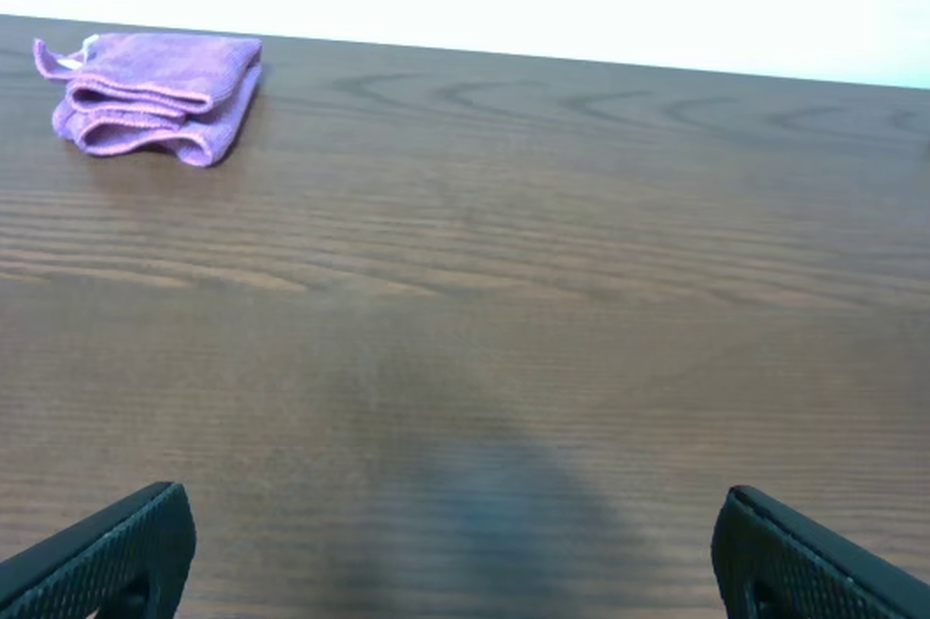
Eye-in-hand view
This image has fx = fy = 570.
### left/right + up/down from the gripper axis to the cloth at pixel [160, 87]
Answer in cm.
Left: 18.7 centimetres, then up: 4.3 centimetres.

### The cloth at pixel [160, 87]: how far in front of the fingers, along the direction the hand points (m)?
0.322 metres.

